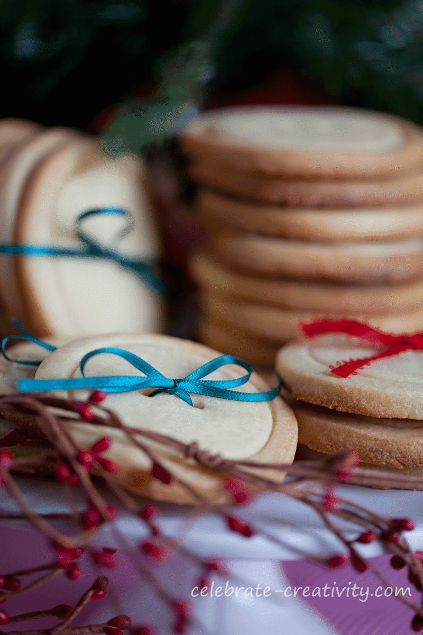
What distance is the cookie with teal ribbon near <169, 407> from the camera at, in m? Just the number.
0.210
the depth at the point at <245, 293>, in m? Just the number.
0.295
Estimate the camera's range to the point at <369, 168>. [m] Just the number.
0.277
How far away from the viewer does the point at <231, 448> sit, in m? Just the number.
0.202
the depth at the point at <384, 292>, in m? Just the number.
0.292
